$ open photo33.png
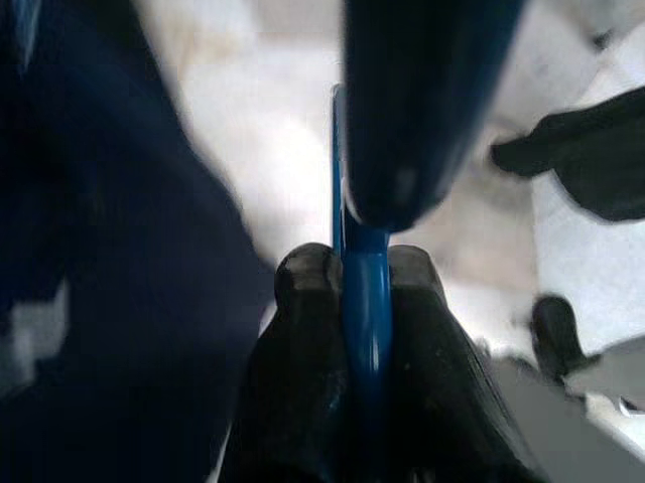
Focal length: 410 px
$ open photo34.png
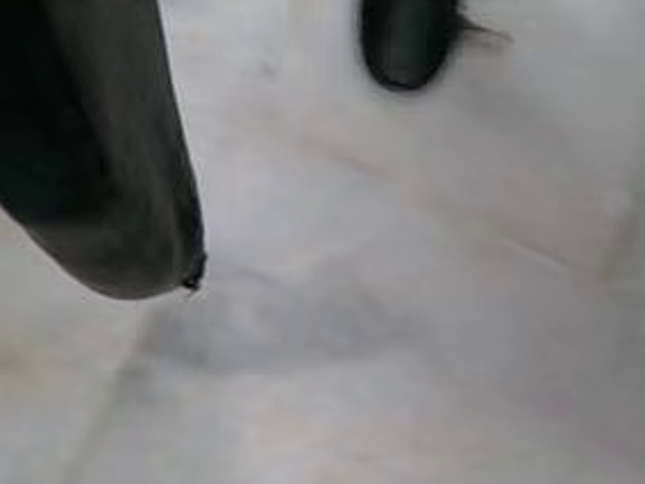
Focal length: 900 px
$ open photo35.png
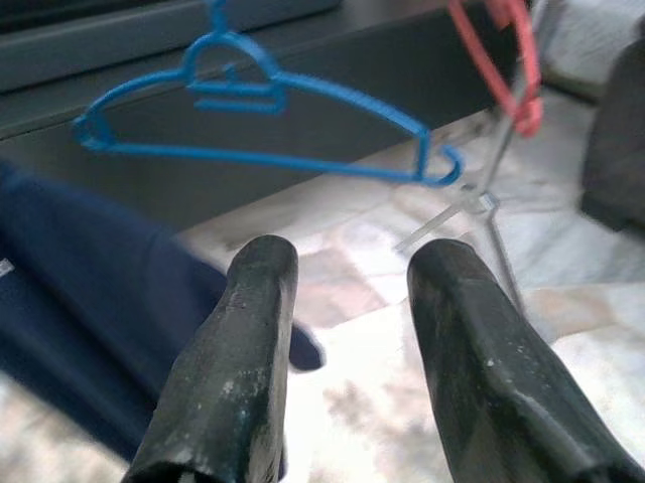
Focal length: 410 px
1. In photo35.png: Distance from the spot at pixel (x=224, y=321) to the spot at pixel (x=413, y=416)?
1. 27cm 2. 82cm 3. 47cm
2
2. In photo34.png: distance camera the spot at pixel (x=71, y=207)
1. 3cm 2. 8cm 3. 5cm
2
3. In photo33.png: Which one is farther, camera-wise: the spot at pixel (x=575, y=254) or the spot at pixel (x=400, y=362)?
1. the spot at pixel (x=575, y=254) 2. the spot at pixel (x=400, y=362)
1
